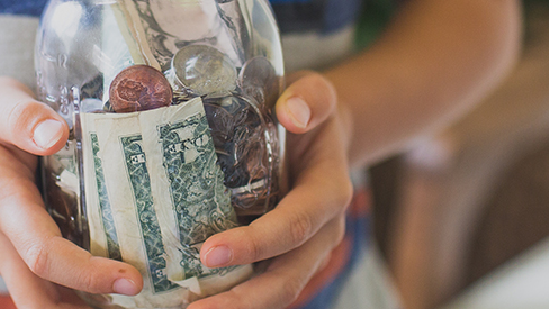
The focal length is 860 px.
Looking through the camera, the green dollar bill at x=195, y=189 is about 0.304 meters away.
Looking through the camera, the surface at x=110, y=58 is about 0.308 meters away.
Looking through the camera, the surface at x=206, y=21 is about 0.315 meters away.
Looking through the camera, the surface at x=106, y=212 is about 0.306 meters away.
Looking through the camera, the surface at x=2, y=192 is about 0.308 meters away.
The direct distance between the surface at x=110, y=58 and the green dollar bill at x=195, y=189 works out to 0.055 meters.
